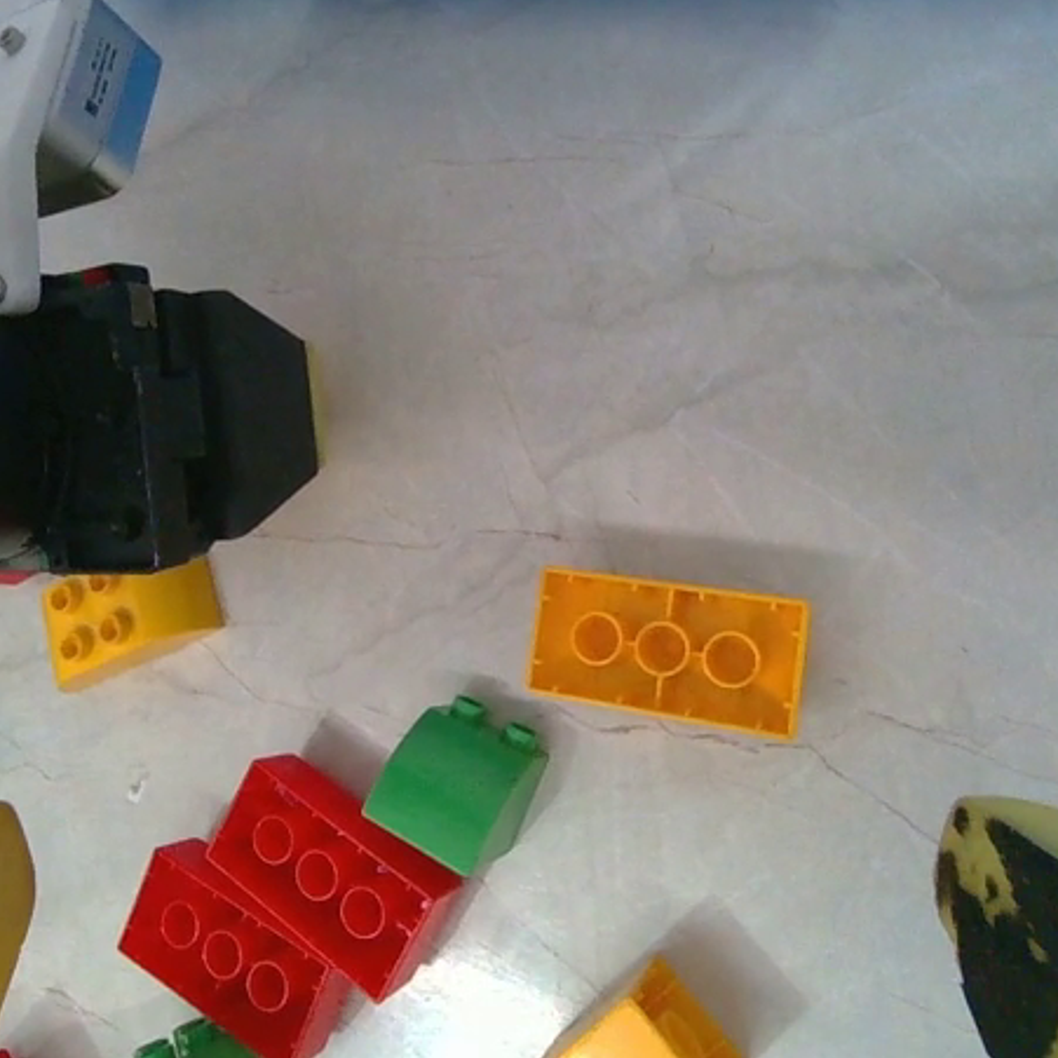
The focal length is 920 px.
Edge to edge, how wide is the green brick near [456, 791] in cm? 3.7 centimetres
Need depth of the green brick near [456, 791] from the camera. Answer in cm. 22.5 centimetres
